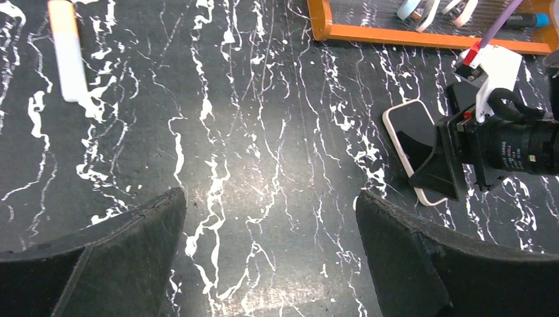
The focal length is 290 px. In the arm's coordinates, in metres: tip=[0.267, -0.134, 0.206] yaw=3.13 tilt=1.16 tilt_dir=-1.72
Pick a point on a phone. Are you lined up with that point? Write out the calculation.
Phone: pixel (408, 121)
Spot straight below the gripper: (223, 219)
Error right in the picture ≈ 0.270 m
Error up in the picture ≈ 0.148 m
Picture right, in the arm's axes = (cos(yaw), sin(yaw)) = (cos(3.13), sin(3.13)) = (-1.000, 0.012)
Picture up, in the arm's axes = (-sin(yaw), cos(yaw)) = (-0.012, -1.000)
Move = error right × picture right + error up × picture up = 0.270 × (-1.000, 0.012) + 0.148 × (-0.012, -1.000) = (-0.272, -0.145) m
Goal = tip + move = (0.267, -0.134) + (-0.272, -0.145) = (-0.005, -0.279) m
Distance to move = √((-0.272)² + (-0.145)²) = 0.308 m
Lined up (within 0.02 m)? 0.308 ≥ 0.02, so no
